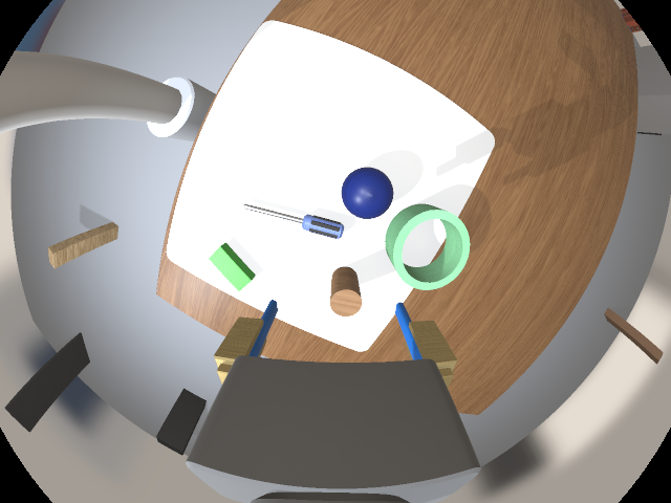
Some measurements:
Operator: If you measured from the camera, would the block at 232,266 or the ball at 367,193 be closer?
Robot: the ball
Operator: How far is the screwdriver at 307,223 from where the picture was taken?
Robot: approximately 26.9 centimetres
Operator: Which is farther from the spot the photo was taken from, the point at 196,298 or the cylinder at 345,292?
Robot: the point at 196,298
